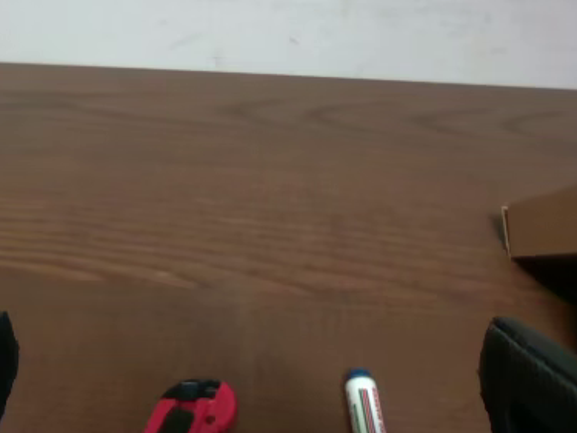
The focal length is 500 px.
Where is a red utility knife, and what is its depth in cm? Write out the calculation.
Location: (194, 415)
Endpoints: (154, 409), (236, 409)
Apparent size = 236 - 154 = 82 px
Real size ≈ 4.0 cm
Distance = focal length · real size / apparent size = 500 · 4.0 / 82 = 24.4 cm
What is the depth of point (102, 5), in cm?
56.6
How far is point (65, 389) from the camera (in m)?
0.261
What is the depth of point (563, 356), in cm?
7.8
